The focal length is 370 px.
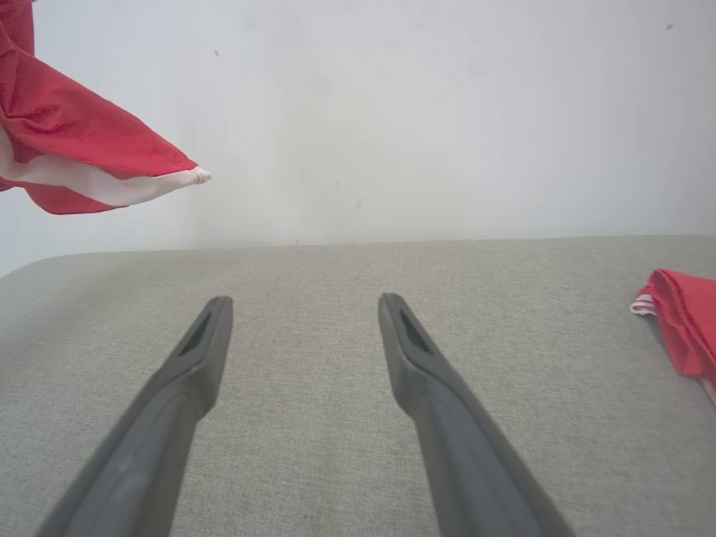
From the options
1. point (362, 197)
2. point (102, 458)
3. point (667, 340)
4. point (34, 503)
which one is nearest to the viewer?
point (102, 458)

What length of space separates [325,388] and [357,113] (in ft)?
1.400

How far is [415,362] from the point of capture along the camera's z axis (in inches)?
3.36

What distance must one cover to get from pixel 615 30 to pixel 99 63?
722mm

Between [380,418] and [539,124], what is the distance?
473 mm

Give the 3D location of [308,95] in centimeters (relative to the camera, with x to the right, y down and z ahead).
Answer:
(-7.4, -25.2, 54.5)

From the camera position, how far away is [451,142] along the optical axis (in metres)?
0.556

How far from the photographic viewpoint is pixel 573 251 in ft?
1.362

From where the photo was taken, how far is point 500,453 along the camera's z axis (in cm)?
6.4

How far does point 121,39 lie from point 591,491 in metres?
0.755

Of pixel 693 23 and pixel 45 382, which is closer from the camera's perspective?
pixel 45 382

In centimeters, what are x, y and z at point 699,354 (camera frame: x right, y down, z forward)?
(22.1, 5.6, 24.8)

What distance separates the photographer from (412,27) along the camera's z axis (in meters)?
0.494

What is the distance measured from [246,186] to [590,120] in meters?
0.509

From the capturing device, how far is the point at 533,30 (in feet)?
1.584

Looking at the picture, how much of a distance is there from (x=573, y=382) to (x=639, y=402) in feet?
0.121

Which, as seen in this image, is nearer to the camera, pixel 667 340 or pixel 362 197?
pixel 667 340

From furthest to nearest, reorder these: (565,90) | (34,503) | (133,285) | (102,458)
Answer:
(565,90)
(133,285)
(34,503)
(102,458)

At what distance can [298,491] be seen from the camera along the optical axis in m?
0.203

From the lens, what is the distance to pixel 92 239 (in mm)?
718

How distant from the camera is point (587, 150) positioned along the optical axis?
0.540m

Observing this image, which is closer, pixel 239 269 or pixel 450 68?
pixel 239 269

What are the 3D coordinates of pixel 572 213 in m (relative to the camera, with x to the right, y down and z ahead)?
(0.317, -0.081, 0.583)
